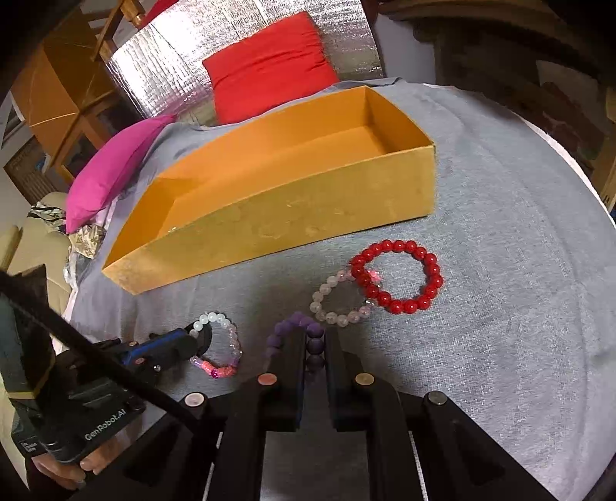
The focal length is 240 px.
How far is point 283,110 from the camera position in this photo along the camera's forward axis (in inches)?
10.10

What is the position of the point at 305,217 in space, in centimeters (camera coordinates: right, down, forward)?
(-0.4, -3.9, 16.5)

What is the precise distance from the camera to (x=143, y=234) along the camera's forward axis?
28.9cm

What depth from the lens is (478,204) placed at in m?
0.158

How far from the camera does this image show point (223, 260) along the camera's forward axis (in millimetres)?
202

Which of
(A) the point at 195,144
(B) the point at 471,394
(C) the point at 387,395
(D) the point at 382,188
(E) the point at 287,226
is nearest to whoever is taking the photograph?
(C) the point at 387,395

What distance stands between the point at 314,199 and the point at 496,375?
0.530 feet

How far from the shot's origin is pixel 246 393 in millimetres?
67

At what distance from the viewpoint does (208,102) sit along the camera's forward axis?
0.712 m

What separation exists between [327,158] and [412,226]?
141 millimetres

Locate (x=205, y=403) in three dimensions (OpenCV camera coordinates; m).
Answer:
(-0.034, 0.042, 0.061)

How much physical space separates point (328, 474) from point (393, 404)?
85 millimetres

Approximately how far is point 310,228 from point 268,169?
6.41 inches

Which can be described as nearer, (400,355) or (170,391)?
(400,355)

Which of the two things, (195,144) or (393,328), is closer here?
(393,328)

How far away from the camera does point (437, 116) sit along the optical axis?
237mm

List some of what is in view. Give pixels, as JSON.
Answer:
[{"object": "red beaded bracelet", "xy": [398, 275]}, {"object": "purple beaded bracelet", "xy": [315, 330]}]

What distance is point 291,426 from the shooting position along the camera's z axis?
6.1cm
